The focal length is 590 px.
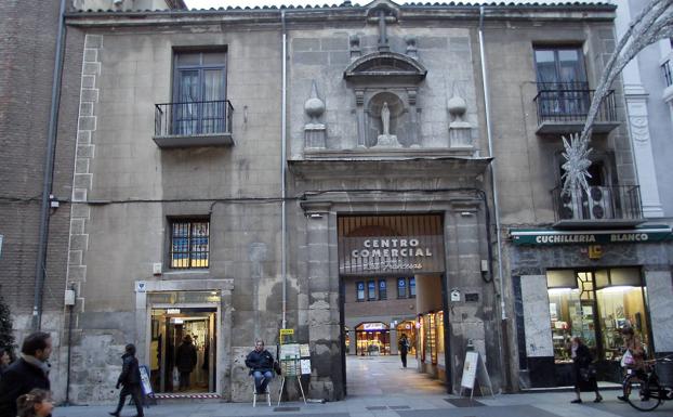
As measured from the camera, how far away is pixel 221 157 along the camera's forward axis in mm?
15211

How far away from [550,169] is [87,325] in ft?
40.7

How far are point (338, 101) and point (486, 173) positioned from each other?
4.34m

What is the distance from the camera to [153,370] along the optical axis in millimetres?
14336

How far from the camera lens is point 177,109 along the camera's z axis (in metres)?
15.6

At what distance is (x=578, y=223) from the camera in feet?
47.9

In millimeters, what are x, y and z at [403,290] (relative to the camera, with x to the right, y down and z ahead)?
(4935, 6098, 43500)

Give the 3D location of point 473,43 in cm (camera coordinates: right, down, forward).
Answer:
(376, -452, 1611)

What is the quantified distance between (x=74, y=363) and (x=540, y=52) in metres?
14.7

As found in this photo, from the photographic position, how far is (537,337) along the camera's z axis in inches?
572

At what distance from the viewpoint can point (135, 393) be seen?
39.2 ft

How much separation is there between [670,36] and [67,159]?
1468 centimetres

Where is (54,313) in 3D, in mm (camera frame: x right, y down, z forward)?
(-6874, 2560, 14305)

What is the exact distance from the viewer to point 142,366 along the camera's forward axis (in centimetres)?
1353

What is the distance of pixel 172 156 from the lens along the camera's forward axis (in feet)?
50.0

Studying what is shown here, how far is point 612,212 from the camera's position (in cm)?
1500

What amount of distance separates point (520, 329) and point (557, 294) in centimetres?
148

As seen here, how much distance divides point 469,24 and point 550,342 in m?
8.72
